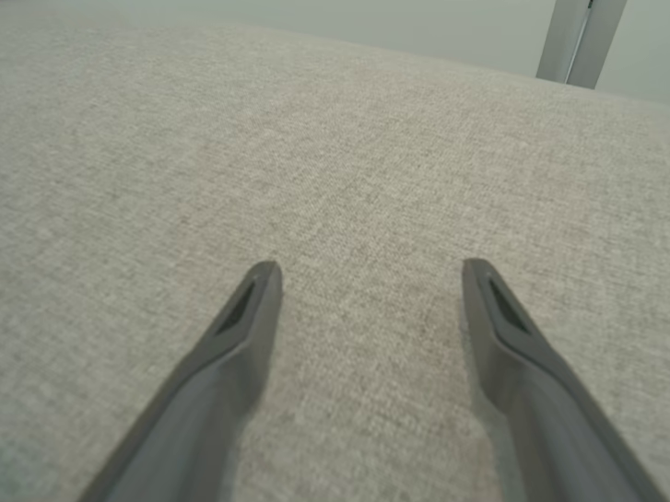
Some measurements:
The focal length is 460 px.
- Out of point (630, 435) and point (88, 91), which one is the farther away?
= point (88, 91)
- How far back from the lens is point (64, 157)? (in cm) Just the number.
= 15.4
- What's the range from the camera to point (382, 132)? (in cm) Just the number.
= 16.9
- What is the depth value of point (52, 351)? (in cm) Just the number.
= 9.8
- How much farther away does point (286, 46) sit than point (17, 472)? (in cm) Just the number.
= 16.8
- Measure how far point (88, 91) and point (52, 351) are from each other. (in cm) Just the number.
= 13.9
